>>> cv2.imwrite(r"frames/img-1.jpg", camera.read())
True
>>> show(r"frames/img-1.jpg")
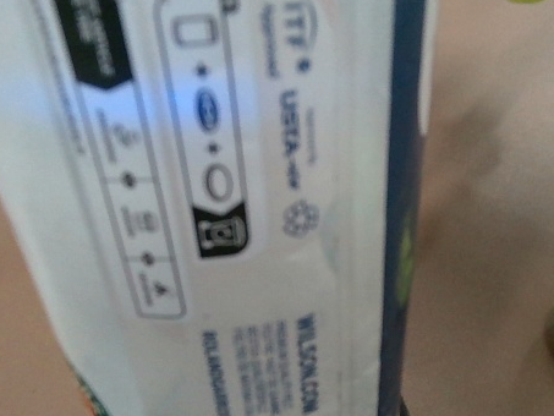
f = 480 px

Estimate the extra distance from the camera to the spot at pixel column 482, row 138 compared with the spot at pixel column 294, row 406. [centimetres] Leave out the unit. 34.3
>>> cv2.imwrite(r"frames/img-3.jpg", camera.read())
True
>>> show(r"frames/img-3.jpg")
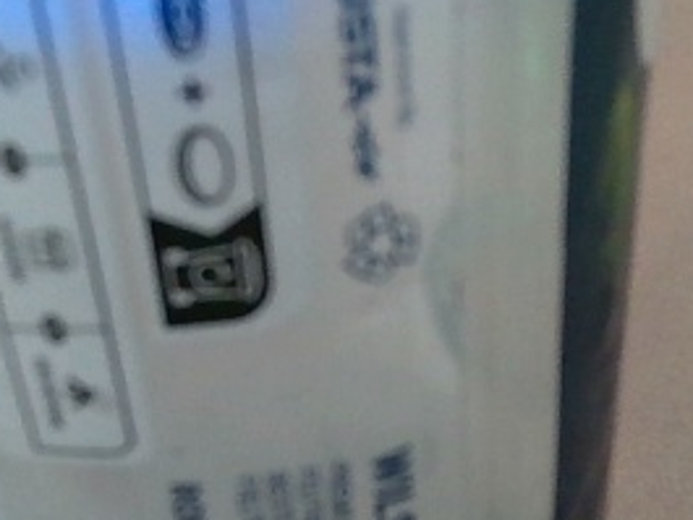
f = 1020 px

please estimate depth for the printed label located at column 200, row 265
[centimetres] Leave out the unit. 5.9
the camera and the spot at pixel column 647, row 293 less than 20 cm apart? no
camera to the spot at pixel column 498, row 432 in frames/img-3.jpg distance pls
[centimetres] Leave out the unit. 7.0
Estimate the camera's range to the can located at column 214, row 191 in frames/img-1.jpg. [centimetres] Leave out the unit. 5.7
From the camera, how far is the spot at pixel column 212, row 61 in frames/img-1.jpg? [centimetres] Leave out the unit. 5.2
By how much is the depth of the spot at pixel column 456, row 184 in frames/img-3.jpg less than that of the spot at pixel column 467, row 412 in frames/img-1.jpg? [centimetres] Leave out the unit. 19.9
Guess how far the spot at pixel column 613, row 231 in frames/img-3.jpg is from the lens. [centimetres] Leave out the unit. 6.9
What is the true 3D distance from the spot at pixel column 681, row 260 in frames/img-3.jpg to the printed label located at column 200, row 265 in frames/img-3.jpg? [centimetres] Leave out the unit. 27.5
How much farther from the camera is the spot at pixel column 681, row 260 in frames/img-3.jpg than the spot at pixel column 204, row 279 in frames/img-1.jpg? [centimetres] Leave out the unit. 24.9
